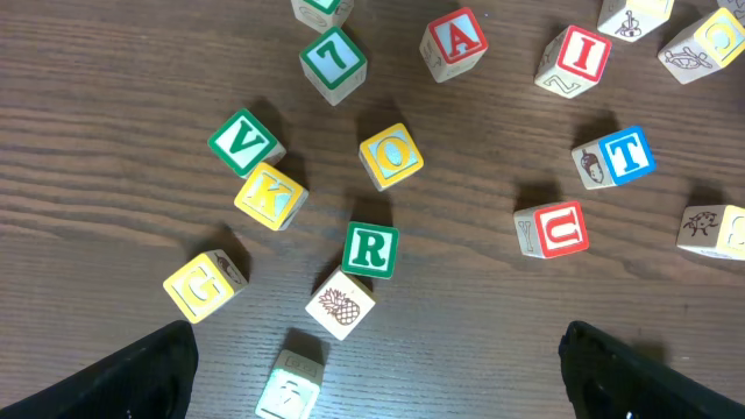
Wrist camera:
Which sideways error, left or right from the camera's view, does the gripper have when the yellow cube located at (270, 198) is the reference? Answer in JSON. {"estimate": "right"}
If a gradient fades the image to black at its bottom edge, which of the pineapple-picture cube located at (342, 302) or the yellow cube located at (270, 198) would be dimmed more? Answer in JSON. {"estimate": "the pineapple-picture cube"}
